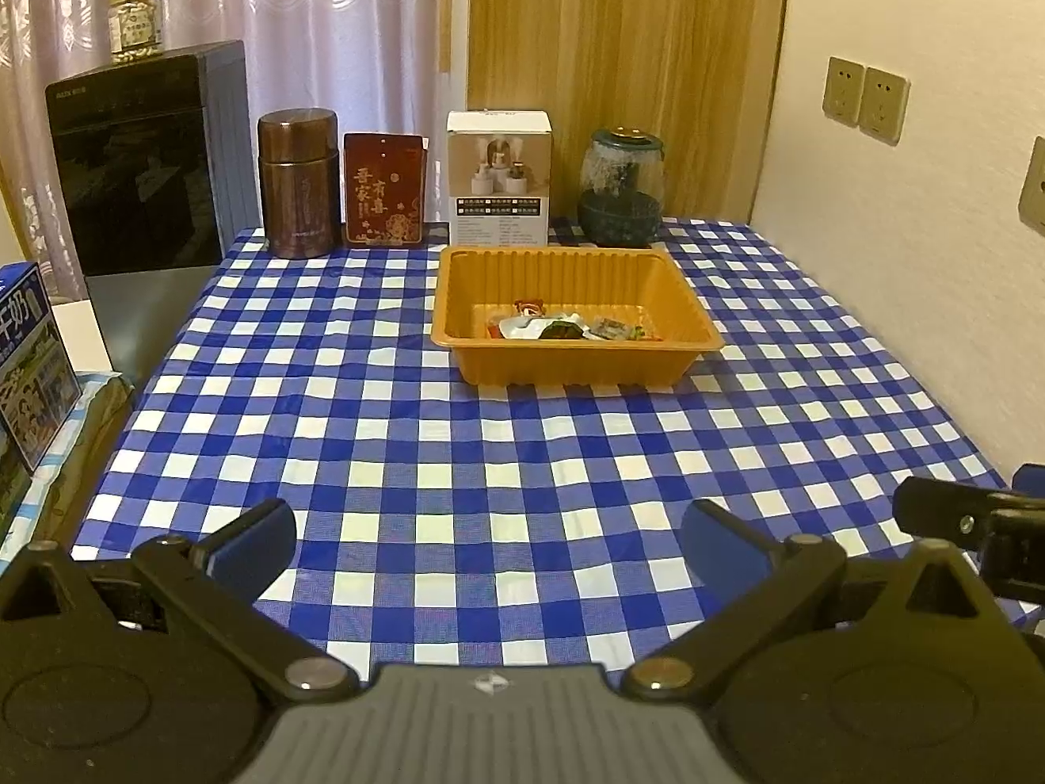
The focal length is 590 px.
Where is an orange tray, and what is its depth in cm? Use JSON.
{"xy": [631, 285], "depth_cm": 70.1}
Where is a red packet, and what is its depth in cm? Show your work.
Pixel: (384, 177)
Edges: (345, 190), (424, 190)
Span in the image = 424 - 345 = 79 px
True span: about 10.9 cm
Distance from the camera = focal length * true span / span in the image = 590 * 10.9 / 79 = 81.4 cm
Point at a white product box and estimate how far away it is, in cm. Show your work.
Pixel: (498, 153)
Edges: (448, 178), (550, 178)
Span in the image = 550 - 448 = 102 px
True span: about 13.3 cm
Distance from the camera = focal length * true span / span in the image = 590 * 13.3 / 102 = 76.9 cm
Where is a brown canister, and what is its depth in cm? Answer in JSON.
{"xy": [300, 189], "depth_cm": 73.9}
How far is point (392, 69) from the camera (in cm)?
149.6
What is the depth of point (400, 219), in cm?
79.9
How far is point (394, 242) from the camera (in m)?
0.819
